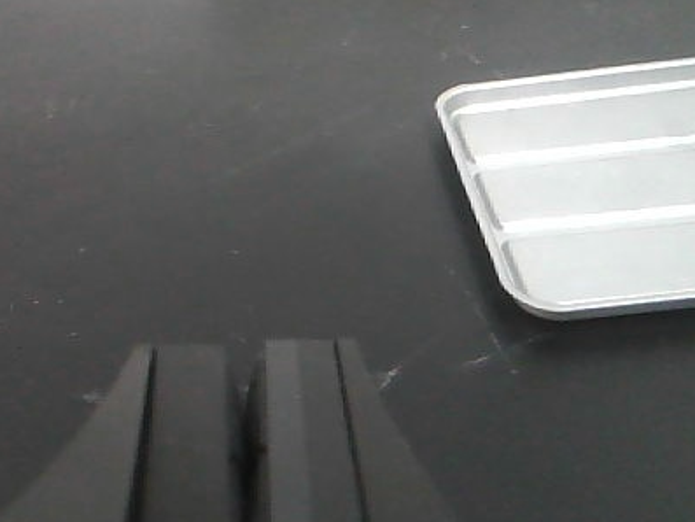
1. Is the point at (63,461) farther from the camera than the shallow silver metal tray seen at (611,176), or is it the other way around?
shallow silver metal tray seen at (611,176)
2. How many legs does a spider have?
Eight
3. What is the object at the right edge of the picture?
A shallow metal tray
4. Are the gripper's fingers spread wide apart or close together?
Close together
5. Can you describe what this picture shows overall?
The picture looks down at a dark, scuffed surface with scattered pale marks. A silver object with raised ridges lies on the right, running out of the frame. Two dark gripper fingers reach in from the bottom edge.
